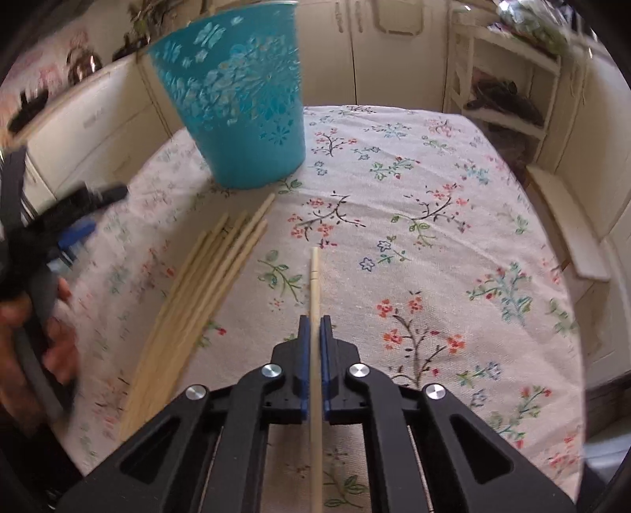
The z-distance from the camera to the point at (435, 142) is 223 mm.
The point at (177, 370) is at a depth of 120 mm.
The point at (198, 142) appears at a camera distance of 170 mm.
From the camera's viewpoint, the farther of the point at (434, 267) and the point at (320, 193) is the point at (320, 193).
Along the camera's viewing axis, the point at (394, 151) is 217 mm out.
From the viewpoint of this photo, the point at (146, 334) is 136 mm away.
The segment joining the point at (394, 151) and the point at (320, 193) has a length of 97 mm.
